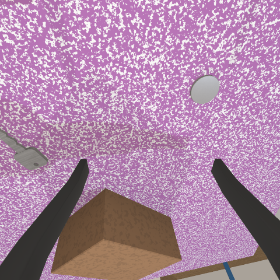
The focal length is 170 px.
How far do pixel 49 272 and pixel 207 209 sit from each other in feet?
0.986

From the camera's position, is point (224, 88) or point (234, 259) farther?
point (234, 259)

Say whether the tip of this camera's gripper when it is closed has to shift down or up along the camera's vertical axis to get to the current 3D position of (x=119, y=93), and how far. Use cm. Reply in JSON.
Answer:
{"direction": "up", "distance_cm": 5.3}

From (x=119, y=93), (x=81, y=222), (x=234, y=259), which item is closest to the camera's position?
(x=119, y=93)

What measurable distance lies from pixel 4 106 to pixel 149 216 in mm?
178

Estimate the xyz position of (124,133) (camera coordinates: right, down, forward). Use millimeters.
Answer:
(-13, -6, 142)

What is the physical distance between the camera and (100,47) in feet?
0.333

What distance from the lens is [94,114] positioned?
0.419ft

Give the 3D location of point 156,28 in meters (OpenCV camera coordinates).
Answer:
(0.010, -0.065, 0.099)

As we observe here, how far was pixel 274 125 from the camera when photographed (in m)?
0.157

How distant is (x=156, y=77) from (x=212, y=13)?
0.152ft

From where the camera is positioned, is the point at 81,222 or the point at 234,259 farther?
the point at 234,259

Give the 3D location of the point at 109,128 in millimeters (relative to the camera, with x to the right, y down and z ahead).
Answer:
(-24, -9, 137)

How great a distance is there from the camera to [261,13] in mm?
101

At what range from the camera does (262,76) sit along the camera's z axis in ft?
0.412

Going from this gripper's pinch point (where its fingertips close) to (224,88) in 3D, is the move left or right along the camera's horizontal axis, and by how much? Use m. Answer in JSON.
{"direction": "right", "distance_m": 0.055}

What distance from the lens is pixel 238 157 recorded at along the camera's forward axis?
17.8 cm

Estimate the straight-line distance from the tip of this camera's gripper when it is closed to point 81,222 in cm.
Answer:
10.7

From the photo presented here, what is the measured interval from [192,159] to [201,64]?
3.57 inches

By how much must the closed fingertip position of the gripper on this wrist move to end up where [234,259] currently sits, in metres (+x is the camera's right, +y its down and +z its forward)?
(0.215, 0.263, 0.270)

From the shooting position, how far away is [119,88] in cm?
11.8

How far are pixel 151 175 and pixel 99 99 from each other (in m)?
0.097

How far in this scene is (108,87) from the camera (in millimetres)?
117

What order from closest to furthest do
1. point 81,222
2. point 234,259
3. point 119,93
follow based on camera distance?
1. point 119,93
2. point 81,222
3. point 234,259

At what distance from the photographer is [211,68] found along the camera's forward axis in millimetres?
117

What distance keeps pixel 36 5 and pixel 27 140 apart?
91 millimetres

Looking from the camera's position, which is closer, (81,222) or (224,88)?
(224,88)
